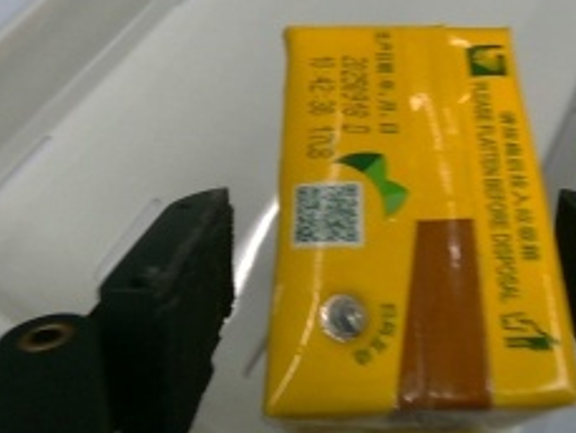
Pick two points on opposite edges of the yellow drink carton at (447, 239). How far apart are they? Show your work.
True span ≈ 3.8 cm
Edges: (280, 239), (554, 239)
Span in the image = 554 - 280 = 274 px
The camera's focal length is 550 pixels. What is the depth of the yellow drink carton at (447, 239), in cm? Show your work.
Depth = focal length * true span / span in the image = 550 * 3.8 / 274 = 7.6 cm
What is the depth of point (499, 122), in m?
0.09
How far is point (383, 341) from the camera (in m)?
0.07
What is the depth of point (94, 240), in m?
0.20
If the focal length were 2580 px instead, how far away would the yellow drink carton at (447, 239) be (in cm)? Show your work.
Depth = focal length * true span / span in the image = 2580 * 3.8 / 274 = 35.8 cm
